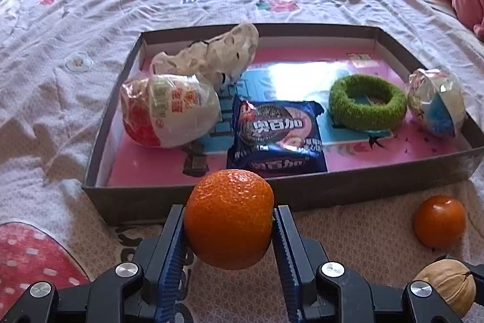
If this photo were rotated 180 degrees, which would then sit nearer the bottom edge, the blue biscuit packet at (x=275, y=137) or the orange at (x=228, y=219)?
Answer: the blue biscuit packet
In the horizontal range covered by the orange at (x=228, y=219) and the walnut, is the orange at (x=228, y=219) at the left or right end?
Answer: left
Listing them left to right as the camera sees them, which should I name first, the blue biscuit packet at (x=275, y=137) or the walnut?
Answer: the blue biscuit packet
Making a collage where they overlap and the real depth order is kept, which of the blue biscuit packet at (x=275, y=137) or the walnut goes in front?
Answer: the walnut
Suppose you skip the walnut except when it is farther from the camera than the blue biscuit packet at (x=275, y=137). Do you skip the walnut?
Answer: yes
